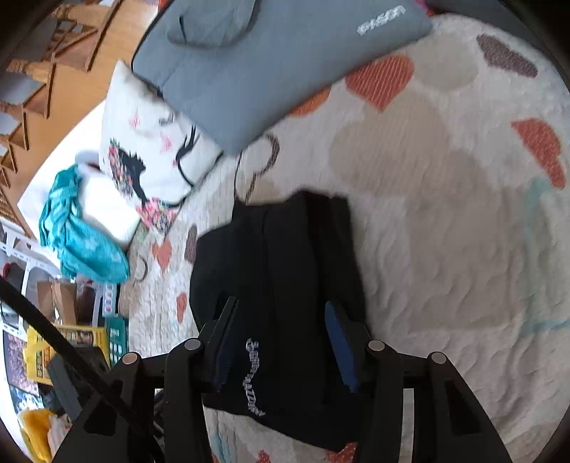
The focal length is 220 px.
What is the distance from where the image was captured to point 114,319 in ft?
1.835

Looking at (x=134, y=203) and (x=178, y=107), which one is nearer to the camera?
(x=178, y=107)

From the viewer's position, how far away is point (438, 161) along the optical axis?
0.121 metres

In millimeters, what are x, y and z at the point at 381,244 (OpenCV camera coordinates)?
(70, 0, 142)

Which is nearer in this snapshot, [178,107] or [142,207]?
[178,107]

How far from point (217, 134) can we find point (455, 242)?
0.341 m

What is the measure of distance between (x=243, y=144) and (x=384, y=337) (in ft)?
1.042

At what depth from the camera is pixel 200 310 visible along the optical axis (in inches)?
7.90

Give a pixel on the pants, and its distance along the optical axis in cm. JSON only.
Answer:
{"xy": [285, 271], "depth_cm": 14.4}

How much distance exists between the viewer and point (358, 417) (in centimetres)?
10.1

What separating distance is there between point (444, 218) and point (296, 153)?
0.170 metres

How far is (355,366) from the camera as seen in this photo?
0.223ft

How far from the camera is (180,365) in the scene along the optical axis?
63mm

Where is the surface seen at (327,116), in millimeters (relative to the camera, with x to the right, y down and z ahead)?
(50, -143, 209)

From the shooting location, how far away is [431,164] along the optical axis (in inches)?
4.93

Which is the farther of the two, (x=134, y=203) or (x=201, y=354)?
(x=134, y=203)

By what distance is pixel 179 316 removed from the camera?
1.259ft

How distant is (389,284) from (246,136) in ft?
0.938
